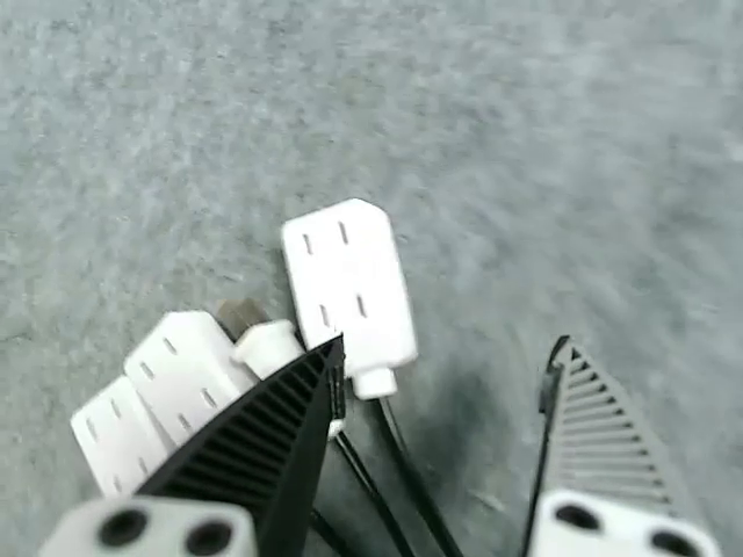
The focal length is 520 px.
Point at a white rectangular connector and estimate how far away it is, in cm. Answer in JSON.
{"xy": [122, 443], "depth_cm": 17.2}
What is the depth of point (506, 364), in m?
0.151
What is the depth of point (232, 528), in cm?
7.2
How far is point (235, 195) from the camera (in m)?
0.185
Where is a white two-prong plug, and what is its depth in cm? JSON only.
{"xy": [350, 289], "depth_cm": 15.1}
